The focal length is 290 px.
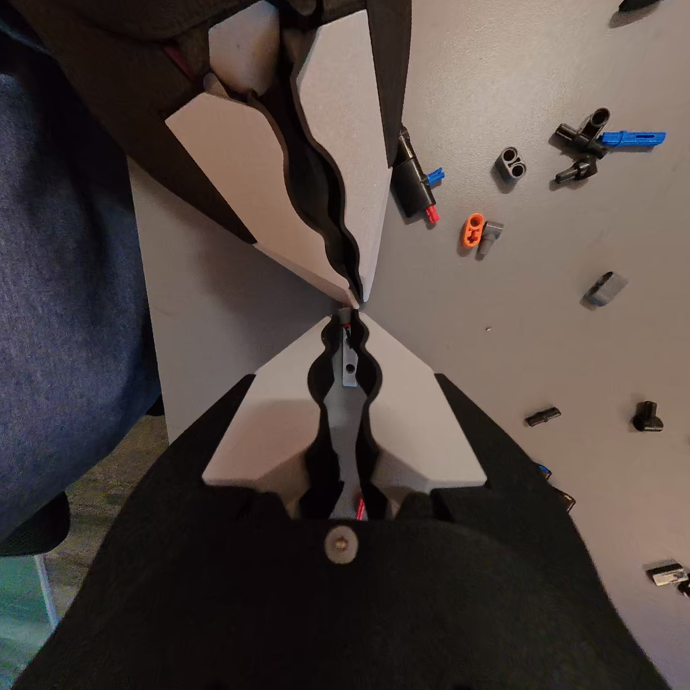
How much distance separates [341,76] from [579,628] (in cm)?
13.2

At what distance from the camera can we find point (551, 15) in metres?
0.13

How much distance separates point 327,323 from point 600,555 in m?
0.21

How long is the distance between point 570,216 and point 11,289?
0.27 metres

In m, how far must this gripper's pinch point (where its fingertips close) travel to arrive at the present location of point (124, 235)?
0.15

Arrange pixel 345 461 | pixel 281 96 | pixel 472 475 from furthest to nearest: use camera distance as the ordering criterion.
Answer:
pixel 345 461
pixel 281 96
pixel 472 475

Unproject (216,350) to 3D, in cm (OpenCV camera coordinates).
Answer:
(-8.3, 0.4, 18.7)

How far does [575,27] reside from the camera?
127mm

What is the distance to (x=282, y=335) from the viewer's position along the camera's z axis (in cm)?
17.7

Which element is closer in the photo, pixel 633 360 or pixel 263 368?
pixel 263 368

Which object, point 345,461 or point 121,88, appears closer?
point 121,88

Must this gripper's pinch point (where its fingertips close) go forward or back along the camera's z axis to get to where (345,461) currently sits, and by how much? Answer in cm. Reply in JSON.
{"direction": "forward", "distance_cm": 3.3}

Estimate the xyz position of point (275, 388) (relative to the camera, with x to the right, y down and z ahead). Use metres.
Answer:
(-0.021, 0.013, 0.087)

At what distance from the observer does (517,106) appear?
13.6 centimetres

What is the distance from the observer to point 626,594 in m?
0.17

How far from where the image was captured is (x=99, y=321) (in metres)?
0.17

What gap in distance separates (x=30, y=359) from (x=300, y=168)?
17.3cm

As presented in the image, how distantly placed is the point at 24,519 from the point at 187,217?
0.705ft

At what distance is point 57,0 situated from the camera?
0.06 meters

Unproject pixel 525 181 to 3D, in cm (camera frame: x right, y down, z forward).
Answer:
(8.8, -7.9, 14.1)

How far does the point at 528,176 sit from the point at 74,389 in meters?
0.27

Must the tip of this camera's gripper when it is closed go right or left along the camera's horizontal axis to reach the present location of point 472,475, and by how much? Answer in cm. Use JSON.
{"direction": "right", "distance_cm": 2.8}

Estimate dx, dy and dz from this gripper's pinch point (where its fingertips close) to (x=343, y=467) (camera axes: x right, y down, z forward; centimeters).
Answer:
(-0.2, 9.3, 3.4)

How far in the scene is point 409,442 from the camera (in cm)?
7.2

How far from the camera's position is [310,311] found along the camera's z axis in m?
0.17

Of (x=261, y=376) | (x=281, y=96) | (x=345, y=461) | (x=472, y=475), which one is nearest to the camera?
(x=472, y=475)
